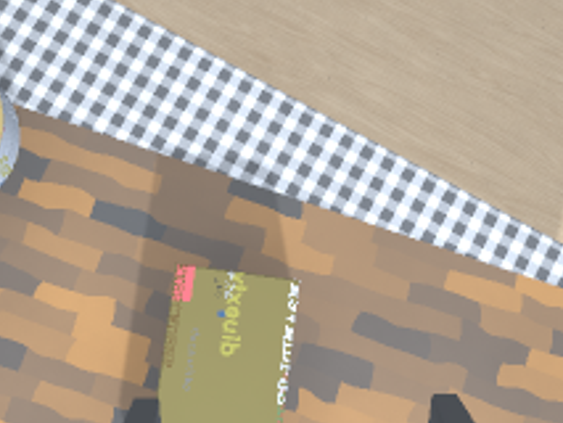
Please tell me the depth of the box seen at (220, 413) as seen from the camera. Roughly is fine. 30 centimeters.
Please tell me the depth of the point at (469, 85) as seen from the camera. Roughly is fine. 136 centimeters.
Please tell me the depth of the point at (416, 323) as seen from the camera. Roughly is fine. 35 centimeters.
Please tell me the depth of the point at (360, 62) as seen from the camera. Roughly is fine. 135 centimeters.
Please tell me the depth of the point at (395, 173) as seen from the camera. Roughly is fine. 37 centimeters.
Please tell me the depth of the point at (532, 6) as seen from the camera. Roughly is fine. 141 centimeters.
